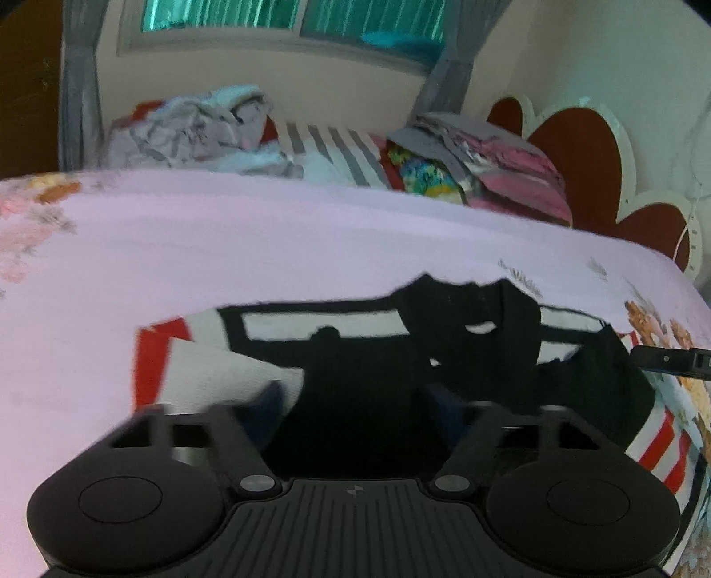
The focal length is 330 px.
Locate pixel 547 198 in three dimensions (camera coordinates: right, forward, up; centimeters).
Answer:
(62.9, 93.3, 37.1)

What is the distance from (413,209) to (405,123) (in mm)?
1547

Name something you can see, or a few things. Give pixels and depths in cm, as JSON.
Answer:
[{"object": "pink floral bedsheet", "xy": [265, 240], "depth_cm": 27.0}, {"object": "brown scalloped headboard", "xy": [577, 146], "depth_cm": 109.6}]

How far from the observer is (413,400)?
0.19 m

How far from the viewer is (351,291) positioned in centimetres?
25.2

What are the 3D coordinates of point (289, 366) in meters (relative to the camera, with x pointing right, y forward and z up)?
(-0.040, 0.188, -0.033)

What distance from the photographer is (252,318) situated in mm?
201

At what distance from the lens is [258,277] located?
9.42 inches

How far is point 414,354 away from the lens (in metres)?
0.22

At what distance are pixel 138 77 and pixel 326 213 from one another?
159.8 cm

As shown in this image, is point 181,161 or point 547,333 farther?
point 181,161

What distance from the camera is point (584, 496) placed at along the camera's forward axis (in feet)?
0.16

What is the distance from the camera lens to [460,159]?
95.1 centimetres

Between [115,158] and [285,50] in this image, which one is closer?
[115,158]

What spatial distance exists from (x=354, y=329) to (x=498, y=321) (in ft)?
0.43

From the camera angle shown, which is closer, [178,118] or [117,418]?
[117,418]

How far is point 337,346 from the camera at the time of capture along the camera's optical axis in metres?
0.21

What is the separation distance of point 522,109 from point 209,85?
1.58 metres
